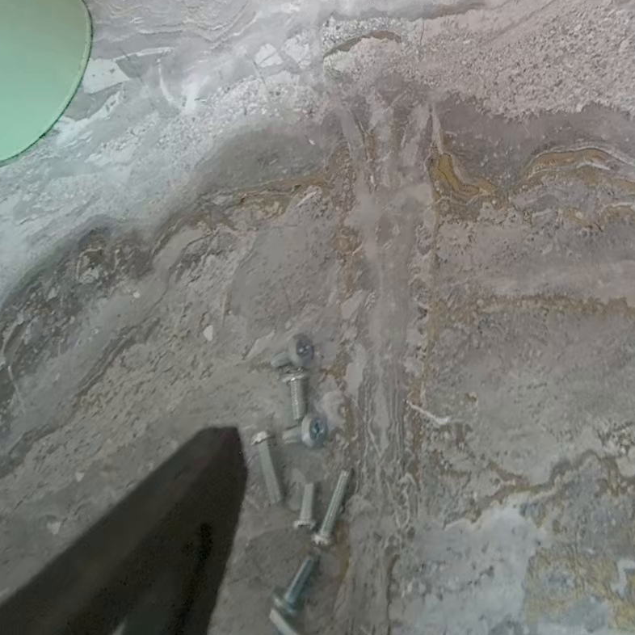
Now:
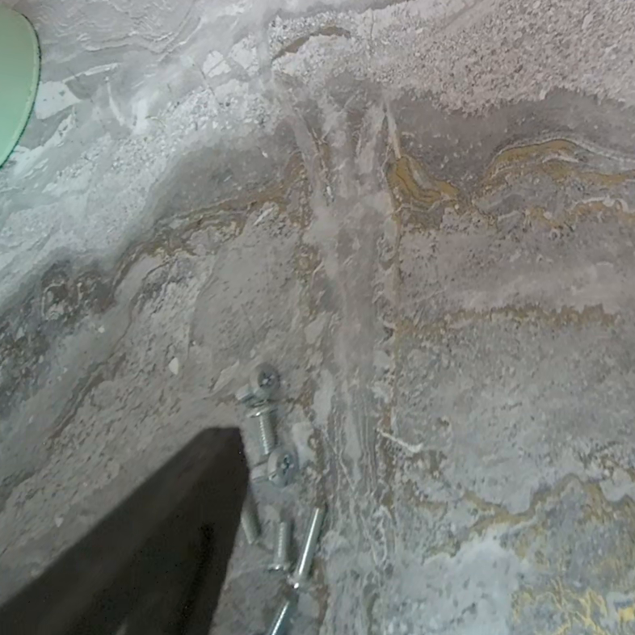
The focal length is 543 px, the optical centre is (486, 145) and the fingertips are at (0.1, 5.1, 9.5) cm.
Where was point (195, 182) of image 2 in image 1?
[240, 163]
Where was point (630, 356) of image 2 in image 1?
out of view
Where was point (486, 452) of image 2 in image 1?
[510, 426]
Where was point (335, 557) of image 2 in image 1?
[359, 519]
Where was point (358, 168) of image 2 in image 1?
[401, 160]
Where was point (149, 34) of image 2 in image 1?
[203, 23]
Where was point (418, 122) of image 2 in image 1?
[462, 123]
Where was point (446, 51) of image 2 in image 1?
[491, 62]
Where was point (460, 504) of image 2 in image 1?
[483, 474]
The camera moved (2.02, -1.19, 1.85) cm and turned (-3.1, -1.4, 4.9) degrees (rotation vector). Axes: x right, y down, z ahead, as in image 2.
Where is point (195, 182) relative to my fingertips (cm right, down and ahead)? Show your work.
Same point in image 1: (240, 163)
Lens distortion: small
Without the rotation = (240, 163) rotated by (3.1, 1.4, -4.9) degrees = (257, 154)
Parallax in x = 257 - 195 = 62 px
Pixels from centre = 257 - 486 = -229 px
Depth = (focal length · move right - pixels from centre · move ahead) / parallax = (543 · 2.02 - (-229) · 1.85) / 62 = (1096.86 - (-423.65)) / 62 = 1520.51 / 62 = 24.5 cm
Right of the camera = (x - centre x) · depth / focal length = (195 - 486) · 24.5 / 543 = -13.1 cm
Down from the camera = (y - centre y) · depth / focal length = (182 - 145) · 24.5 / 543 = 1.7 cm
Offset = (right, down, depth) - fingertips = (-13.1, 1.7, 24.5) - (0.1, 5.1, 9.5) = (-13.2, -3.4, 15.0) cm
Between the fingers? no
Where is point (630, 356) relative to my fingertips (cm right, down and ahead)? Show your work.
Same point in image 1: out of view, so can't triangulate
Depth by eye ≈ 16.4 cm
Right of the camera ≈ 4.4 cm
Down from the camera ≈ 6.0 cm
Offset = (right, down, depth) - fingertips = (4.4, 6.0, 16.4) - (0.1, 5.1, 9.5) = (4.3, 0.9, 6.9) cm
Between the fingers? no
